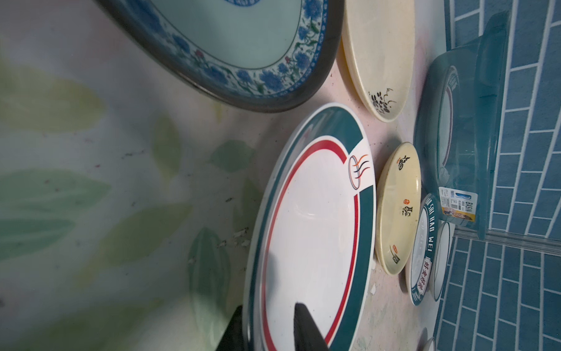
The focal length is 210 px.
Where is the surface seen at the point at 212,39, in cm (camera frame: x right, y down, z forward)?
(-3.1, -5.7, 9.6)

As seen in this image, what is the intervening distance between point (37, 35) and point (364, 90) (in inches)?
7.27

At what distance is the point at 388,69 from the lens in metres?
0.239

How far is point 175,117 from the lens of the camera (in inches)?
3.45

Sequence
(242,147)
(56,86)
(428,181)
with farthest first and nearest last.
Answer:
(428,181), (242,147), (56,86)

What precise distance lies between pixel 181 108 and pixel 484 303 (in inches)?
40.38

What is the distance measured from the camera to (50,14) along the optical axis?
0.062 metres

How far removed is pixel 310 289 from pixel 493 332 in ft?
2.913

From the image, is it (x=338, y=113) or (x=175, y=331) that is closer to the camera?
(x=175, y=331)

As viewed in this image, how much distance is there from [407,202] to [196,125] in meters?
0.313

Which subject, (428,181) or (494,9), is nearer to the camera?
(428,181)

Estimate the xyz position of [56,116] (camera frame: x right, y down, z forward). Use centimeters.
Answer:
(-7.0, -1.7, 6.3)

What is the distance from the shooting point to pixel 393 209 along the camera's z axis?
0.289 metres

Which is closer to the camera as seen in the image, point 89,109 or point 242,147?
point 89,109

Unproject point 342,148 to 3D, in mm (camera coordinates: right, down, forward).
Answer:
(45, -18, 159)

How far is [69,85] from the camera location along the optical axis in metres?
0.065

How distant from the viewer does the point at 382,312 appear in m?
0.294

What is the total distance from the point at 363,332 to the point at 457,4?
1.875 feet

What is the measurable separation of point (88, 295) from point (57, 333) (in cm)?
1.3

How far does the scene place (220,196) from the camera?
104 millimetres

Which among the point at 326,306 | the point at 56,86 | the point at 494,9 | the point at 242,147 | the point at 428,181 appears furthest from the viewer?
the point at 494,9

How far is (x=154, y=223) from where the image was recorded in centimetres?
8.3

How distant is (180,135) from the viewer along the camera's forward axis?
0.089 metres
